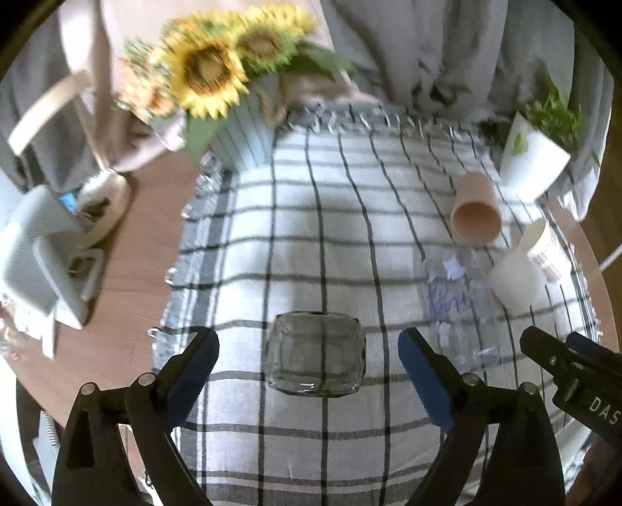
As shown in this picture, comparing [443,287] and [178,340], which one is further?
[178,340]

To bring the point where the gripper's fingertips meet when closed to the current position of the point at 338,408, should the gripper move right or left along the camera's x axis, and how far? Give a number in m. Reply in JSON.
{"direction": "right", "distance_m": 0.028}

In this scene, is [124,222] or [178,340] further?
[124,222]

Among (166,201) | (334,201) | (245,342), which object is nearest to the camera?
(245,342)

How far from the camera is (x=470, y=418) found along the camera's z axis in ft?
0.158

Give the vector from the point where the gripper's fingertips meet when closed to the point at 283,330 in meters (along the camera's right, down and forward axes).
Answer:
(-0.015, 0.007, 0.015)

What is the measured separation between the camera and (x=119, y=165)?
405 millimetres

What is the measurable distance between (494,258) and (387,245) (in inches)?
6.58

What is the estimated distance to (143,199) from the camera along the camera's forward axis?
0.359 metres

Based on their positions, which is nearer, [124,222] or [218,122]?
[218,122]

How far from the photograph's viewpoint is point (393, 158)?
1.197 feet

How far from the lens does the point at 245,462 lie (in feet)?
0.531

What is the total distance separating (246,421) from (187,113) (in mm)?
332

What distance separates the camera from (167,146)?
430 mm

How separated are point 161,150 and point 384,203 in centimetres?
49.2

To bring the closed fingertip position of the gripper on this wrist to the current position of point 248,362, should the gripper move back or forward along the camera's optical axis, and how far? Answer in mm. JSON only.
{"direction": "forward", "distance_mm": 84}

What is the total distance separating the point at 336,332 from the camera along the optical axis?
14.3 cm

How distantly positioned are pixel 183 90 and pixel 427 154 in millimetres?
407

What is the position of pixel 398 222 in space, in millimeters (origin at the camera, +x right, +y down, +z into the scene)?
(118, -55, 293)

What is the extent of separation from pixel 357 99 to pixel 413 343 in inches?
19.02

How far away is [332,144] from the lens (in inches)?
15.26

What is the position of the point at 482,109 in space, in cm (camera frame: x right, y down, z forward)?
(39.5, -35.1, 34.7)

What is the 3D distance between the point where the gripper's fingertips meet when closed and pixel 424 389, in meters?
0.072

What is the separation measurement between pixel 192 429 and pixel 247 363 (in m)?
0.096

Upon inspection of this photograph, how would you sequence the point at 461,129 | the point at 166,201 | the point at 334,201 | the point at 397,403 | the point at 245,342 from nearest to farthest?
the point at 397,403, the point at 245,342, the point at 334,201, the point at 166,201, the point at 461,129

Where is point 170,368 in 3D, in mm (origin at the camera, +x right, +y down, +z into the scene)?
(-50, 38, 70)

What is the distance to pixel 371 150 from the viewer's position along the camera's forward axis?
37.7cm
